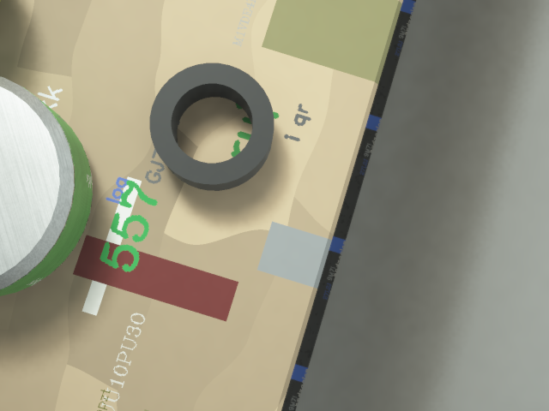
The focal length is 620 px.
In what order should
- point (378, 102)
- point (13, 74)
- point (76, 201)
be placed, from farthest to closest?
point (378, 102)
point (13, 74)
point (76, 201)

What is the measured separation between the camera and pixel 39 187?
0.732ft

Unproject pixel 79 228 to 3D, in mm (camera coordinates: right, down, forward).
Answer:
(-77, 9, 244)

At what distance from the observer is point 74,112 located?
0.859ft

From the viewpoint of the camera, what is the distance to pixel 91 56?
0.868 ft

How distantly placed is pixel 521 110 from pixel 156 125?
300 mm

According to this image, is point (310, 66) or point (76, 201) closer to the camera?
point (76, 201)

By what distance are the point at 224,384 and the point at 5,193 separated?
11.2cm

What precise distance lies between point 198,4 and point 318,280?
0.13 m

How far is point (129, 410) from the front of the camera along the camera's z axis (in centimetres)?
25.0

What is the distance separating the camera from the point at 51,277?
0.25m

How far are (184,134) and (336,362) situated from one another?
2.162 ft

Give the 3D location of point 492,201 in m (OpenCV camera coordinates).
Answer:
(0.155, -0.003, 0.442)

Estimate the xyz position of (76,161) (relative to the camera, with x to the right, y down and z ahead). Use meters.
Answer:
(-0.075, -0.017, 0.235)

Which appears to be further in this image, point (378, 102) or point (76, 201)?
point (378, 102)

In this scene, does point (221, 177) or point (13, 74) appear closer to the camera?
point (221, 177)

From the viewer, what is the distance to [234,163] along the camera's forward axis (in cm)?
24.3

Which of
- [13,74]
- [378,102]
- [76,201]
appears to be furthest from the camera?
[378,102]

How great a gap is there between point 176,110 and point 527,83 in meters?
0.30

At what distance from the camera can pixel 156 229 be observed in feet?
0.85

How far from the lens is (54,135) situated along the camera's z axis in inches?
8.91

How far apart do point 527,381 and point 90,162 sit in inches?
9.31

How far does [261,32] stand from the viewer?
26.8cm
